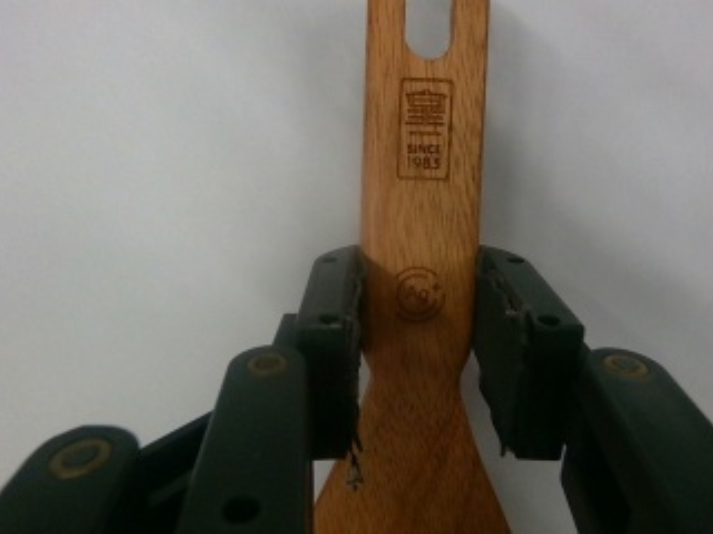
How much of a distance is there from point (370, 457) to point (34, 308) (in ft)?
0.324

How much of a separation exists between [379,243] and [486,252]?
0.023m

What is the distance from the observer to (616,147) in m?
0.129

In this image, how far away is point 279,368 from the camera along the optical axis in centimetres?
7.0

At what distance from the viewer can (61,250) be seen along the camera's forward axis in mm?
130

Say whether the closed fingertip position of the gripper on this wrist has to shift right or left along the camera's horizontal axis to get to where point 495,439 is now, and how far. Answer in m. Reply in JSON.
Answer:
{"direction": "right", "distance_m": 0.024}

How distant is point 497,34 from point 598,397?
105 millimetres

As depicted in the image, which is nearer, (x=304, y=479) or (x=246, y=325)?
(x=304, y=479)

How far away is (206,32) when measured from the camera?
5.20 inches

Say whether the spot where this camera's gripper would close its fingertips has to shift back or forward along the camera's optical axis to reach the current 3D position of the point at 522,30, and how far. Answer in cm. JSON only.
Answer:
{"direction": "forward", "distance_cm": 1.9}

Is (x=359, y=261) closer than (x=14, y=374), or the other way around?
(x=359, y=261)

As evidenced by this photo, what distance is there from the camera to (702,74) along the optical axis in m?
0.130

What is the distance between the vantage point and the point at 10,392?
13.0 centimetres

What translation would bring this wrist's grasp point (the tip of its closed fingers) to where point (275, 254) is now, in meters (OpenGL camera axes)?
(-0.033, 0.010, -0.018)

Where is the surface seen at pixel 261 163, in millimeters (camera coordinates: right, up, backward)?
(-25, 28, -131)

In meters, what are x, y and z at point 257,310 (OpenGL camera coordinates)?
(-0.026, -0.012, -0.129)

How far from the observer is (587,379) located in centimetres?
6.9

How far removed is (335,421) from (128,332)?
0.258ft

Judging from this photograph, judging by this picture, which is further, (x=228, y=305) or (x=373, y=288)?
(x=228, y=305)

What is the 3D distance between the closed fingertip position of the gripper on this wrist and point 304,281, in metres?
0.031

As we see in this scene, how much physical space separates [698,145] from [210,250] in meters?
0.136

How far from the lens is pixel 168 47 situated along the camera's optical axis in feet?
0.433

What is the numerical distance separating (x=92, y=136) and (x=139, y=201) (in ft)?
0.071

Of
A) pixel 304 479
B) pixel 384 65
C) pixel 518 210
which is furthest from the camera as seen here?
pixel 518 210

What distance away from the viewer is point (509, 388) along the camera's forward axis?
79 millimetres

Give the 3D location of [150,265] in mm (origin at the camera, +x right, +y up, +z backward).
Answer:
(-55, 0, -130)

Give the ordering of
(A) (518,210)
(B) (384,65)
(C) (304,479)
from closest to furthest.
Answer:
(C) (304,479)
(B) (384,65)
(A) (518,210)
